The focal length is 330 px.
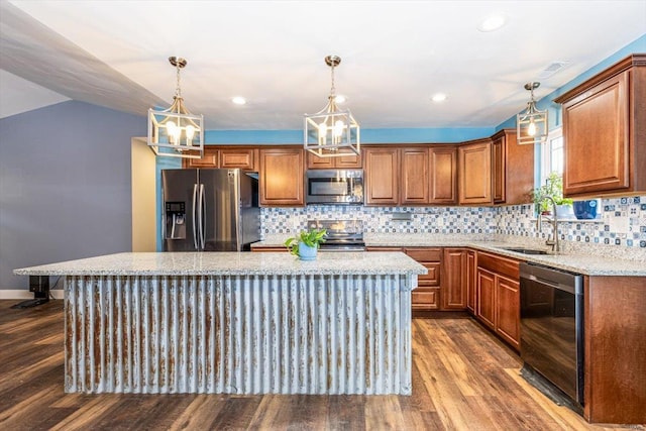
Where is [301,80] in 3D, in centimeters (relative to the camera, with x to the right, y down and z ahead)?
(-20, -123, 304)

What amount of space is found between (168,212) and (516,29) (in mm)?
3688

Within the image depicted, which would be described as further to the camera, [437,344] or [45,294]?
[45,294]

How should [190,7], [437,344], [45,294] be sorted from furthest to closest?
[45,294] → [437,344] → [190,7]

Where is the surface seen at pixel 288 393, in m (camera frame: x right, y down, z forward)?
(-0.23, 1.19, 2.24)

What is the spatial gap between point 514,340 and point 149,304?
2947mm

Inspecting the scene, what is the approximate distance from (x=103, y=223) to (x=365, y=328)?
13.9ft

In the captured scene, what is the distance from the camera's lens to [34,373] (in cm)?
256

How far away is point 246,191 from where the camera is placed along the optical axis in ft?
13.6

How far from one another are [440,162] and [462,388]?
9.14 feet

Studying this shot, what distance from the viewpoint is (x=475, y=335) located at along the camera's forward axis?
11.2 ft

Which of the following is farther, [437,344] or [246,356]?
[437,344]

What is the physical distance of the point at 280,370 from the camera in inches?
88.3

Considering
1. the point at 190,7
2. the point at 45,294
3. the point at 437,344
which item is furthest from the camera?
the point at 45,294

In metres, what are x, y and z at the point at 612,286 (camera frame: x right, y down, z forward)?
(1.68, 0.41, 1.94)

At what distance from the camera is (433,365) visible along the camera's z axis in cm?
269

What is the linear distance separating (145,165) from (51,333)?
2.35 m

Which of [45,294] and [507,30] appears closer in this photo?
[507,30]

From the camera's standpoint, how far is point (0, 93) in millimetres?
4246

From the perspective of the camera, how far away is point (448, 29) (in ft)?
7.30

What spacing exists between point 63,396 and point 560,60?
14.3ft

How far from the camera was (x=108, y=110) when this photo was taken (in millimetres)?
4605

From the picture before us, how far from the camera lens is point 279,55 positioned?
2.59m
